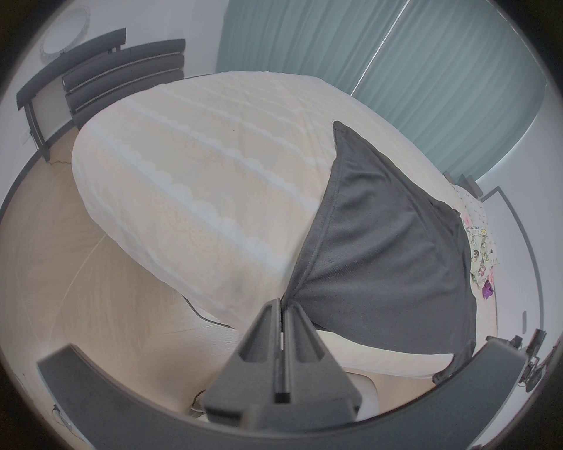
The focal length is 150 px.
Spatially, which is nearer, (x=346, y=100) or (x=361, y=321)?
(x=361, y=321)

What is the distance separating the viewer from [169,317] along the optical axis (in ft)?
1.20

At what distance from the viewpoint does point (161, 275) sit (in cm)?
13.8

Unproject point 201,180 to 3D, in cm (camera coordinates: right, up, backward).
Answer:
(-7.6, 4.4, -13.5)

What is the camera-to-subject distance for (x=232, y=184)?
14.3 centimetres

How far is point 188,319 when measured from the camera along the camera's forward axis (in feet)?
1.26

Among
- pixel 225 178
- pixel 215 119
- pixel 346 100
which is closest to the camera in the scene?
pixel 225 178

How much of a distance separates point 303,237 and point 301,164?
10.6cm

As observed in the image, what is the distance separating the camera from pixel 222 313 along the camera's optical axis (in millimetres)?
127

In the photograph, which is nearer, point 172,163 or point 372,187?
point 172,163

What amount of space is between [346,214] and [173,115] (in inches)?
11.15

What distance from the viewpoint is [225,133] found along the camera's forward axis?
0.18m

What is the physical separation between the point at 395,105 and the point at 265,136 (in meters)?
1.63

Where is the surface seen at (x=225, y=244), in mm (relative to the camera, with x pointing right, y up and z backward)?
(-44, -16, -119)

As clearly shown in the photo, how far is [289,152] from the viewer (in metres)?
0.20

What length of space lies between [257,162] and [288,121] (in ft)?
0.50

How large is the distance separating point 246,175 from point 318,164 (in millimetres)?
110

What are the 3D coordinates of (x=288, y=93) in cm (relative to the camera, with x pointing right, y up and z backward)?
(2.3, 37.5, -34.7)

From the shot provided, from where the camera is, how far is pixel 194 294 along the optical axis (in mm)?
125

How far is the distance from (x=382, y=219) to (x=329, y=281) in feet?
0.43

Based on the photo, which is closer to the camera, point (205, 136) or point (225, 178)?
point (225, 178)

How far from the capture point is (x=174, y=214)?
116 mm

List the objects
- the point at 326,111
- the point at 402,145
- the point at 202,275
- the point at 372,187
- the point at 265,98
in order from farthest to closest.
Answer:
1. the point at 402,145
2. the point at 326,111
3. the point at 265,98
4. the point at 372,187
5. the point at 202,275
